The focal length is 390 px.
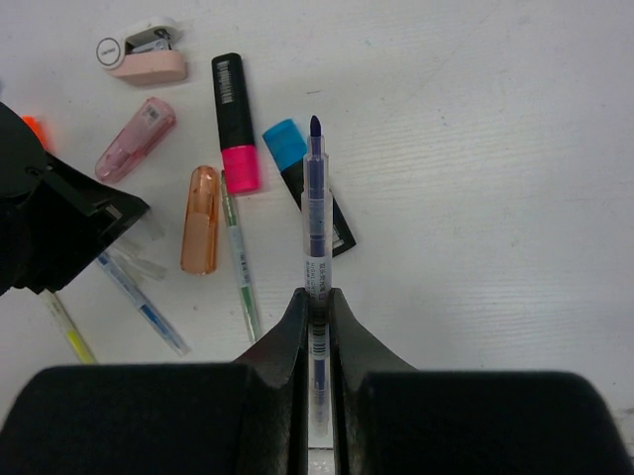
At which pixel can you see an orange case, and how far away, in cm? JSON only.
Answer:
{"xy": [199, 218], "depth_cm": 30.1}

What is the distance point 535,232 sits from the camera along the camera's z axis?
265 millimetres

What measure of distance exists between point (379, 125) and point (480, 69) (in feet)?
0.256

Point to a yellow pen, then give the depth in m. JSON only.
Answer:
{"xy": [70, 328], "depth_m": 0.342}

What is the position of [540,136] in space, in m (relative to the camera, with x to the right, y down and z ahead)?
(0.146, -0.073, 0.262)

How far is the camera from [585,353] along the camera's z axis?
10.29 inches

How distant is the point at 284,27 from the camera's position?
0.295 meters

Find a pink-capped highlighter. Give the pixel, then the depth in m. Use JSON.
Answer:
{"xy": [236, 123], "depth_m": 0.290}

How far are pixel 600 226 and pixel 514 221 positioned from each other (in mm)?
54

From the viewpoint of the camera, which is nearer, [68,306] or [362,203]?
[362,203]

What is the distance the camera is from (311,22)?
0.290 metres

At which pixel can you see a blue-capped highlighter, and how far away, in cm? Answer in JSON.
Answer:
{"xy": [285, 142], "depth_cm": 28.3}

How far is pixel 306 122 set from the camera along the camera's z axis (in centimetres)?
29.4

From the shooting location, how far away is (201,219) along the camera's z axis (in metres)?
0.301

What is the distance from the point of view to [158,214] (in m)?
0.322

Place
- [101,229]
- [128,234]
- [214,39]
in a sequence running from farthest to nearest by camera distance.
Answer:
[128,234], [214,39], [101,229]

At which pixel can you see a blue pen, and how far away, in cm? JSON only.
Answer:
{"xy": [140, 297], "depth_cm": 32.6}

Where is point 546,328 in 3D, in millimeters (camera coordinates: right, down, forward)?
(152, 58, 266)

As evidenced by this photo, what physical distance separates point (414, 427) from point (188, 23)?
14.12 inches

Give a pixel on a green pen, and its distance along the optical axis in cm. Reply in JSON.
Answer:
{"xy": [242, 267], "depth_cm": 30.8}

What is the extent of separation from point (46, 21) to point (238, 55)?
0.191 meters

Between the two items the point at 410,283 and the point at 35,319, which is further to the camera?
the point at 35,319

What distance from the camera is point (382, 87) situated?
0.282 m
